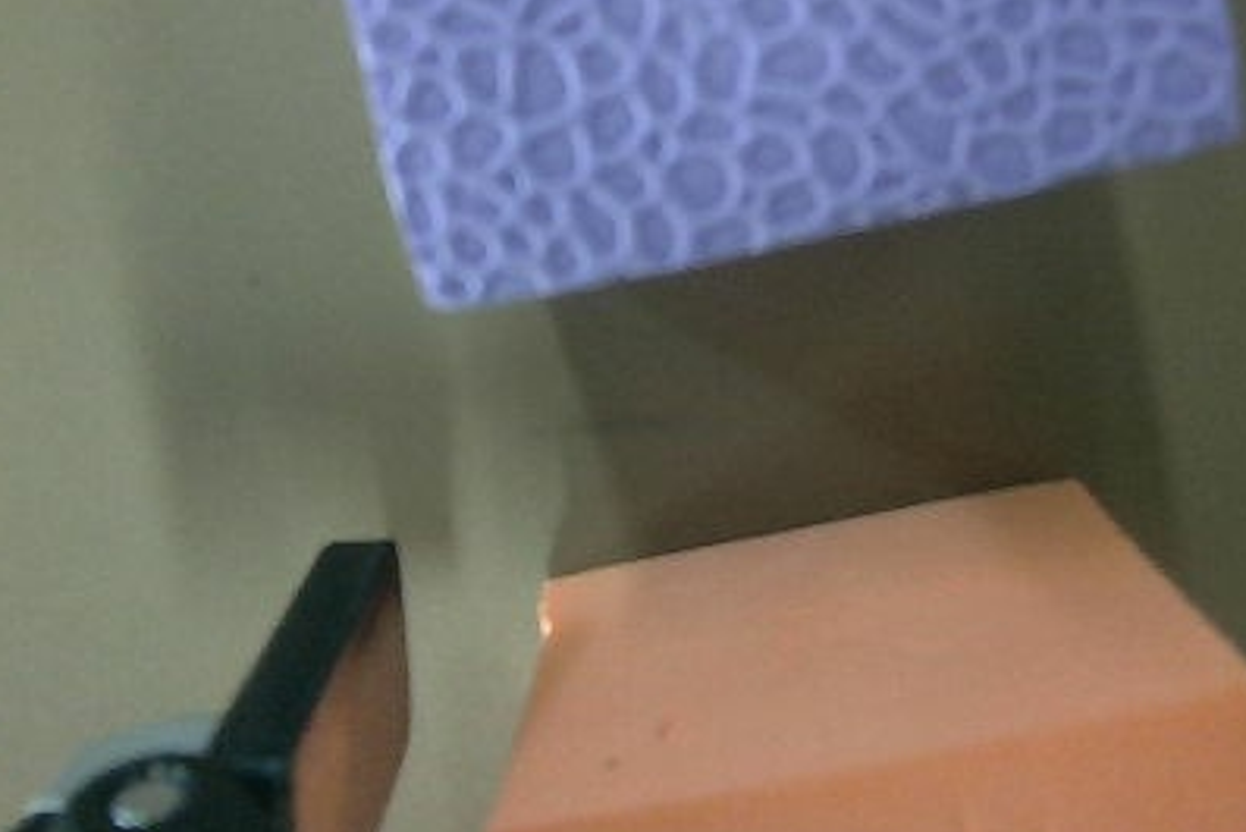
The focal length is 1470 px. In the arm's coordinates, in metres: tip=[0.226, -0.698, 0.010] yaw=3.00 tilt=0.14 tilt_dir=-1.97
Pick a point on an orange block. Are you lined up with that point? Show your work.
Orange block: pixel (939, 736)
Going straight down, the gripper lands at: (843, 571)
Error right in the picture ≈ 0.003 m
Error up in the picture ≈ 0.002 m
Picture right, in the arm's axes = (cos(yaw), sin(yaw)) = (cos(3.00), sin(3.00)) = (-0.990, 0.141)
Picture up, in the arm's axes = (-sin(yaw), cos(yaw)) = (-0.141, -0.990)
Move = error right · picture right + error up · picture up = 0.003 · (-0.990, 0.141) + 0.002 · (-0.141, -0.990) = (-0.003, -0.002) m
Goal = tip + move = (0.226, -0.698) + (-0.003, -0.002) = (0.223, -0.700) m
Distance to move = √((-0.003)² + (-0.002)²) = 0.004 m
Lined up (within 0.02 m)? 0.004 < 0.02, so yes
